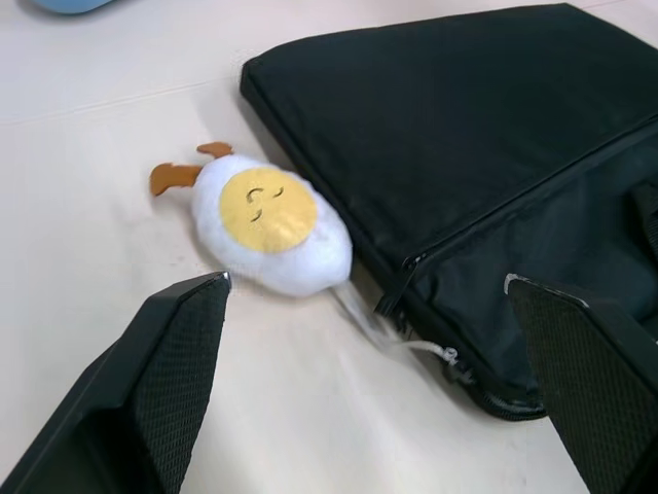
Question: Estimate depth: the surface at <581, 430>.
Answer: About 7.3 cm from the camera.

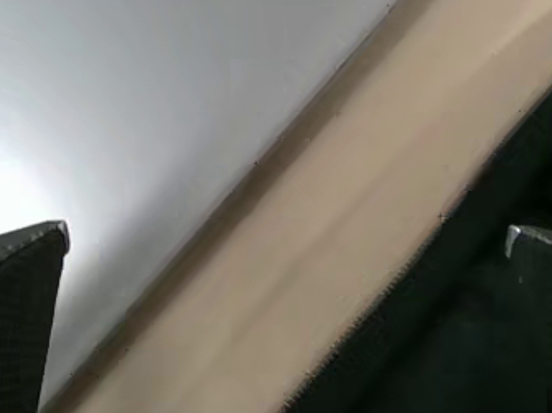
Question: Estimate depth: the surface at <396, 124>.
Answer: About 18.2 cm from the camera.

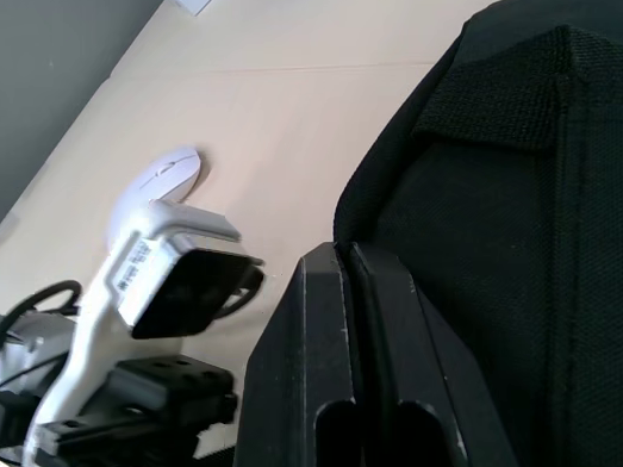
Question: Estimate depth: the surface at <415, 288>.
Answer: About 7.5 cm from the camera.

